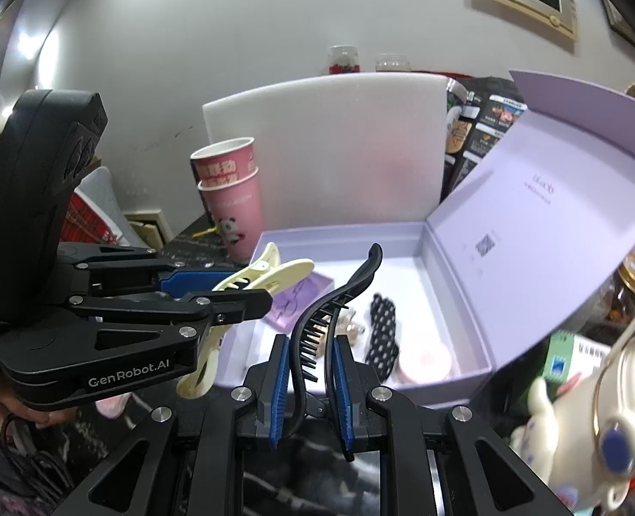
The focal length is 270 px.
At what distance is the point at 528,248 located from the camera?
17.1cm

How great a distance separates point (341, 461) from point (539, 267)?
22.1 centimetres

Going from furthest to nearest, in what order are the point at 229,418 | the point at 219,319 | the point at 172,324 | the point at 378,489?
the point at 378,489
the point at 219,319
the point at 172,324
the point at 229,418

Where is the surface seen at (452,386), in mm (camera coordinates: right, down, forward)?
(104, 96, 167)

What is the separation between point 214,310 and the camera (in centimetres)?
12.1

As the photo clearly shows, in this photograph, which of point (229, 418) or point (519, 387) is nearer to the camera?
point (229, 418)

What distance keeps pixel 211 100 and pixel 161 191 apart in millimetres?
437

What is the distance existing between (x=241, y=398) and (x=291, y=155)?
32.0cm

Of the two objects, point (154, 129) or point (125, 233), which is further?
point (125, 233)

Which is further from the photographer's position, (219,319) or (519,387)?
(519,387)

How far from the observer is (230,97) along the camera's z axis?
0.318 meters

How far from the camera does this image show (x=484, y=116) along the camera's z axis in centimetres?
28.5

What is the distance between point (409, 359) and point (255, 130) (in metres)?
0.336

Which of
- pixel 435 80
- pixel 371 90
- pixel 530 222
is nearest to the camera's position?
pixel 530 222

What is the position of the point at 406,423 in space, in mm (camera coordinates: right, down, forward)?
(26, 47, 62)

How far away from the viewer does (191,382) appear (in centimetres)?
12.3

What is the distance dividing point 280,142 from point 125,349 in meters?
0.321

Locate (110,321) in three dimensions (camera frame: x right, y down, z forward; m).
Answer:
(-0.084, 0.025, 0.082)

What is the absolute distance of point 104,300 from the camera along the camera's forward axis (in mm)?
84

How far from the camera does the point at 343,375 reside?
0.087 meters

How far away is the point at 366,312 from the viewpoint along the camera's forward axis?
0.294m

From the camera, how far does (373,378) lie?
0.086m

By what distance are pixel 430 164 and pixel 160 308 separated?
30.7 cm
